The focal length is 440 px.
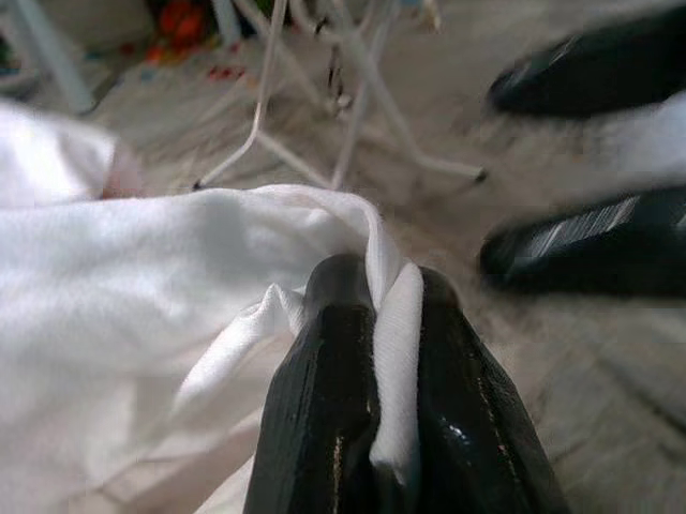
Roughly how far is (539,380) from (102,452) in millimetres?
875

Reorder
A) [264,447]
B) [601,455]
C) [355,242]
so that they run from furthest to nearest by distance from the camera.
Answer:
[601,455] > [355,242] > [264,447]

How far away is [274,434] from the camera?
0.055 m

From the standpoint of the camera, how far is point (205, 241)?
0.087 m

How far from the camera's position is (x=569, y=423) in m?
0.802

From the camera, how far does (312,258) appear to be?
0.089m

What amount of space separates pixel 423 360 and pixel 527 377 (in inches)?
34.47

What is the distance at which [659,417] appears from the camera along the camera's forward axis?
2.636 ft

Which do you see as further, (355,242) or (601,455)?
(601,455)

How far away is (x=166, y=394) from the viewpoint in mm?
96

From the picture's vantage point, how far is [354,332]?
0.062 meters

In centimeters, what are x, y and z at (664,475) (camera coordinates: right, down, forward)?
(54.6, 37.9, 76.7)

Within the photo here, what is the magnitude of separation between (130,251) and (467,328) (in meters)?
0.065

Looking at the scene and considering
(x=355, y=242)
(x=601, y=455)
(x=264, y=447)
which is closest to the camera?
(x=264, y=447)

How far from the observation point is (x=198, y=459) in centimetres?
9.9

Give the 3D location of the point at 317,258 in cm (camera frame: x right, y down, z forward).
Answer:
(-0.7, 0.0, 8.9)

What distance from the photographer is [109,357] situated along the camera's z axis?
0.294 feet

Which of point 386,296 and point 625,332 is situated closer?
point 386,296

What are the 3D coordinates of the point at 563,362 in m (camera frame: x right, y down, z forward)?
(0.415, 0.202, 0.855)

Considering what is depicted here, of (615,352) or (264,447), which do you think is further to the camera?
(615,352)

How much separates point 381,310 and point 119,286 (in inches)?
2.14

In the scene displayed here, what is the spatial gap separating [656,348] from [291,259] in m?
1.006
